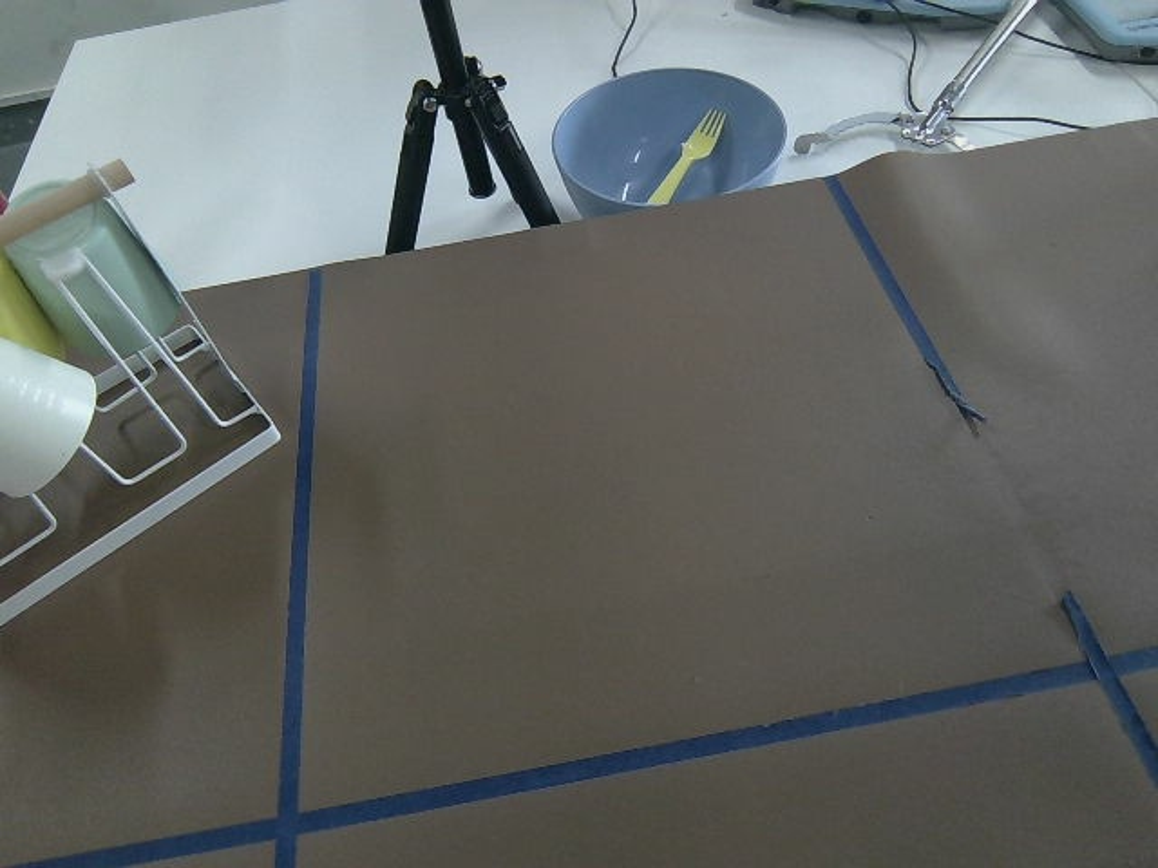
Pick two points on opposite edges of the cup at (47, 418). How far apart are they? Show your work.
Actual size ≈ 6.5 cm
Edge pixels: (47, 357), (47, 481)
Apparent size = 481 − 357 = 124 px
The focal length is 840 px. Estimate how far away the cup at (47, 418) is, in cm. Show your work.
Distance from the camera = focal length × actual size / apparent size = 840 × 6.5 / 124 = 44.0 cm
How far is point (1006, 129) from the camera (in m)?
0.816
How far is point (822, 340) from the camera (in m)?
0.548
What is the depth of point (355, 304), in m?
0.609
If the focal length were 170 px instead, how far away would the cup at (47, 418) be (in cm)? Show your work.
Distance from the camera = focal length × actual size / apparent size = 170 × 6.5 / 124 = 8.9 cm
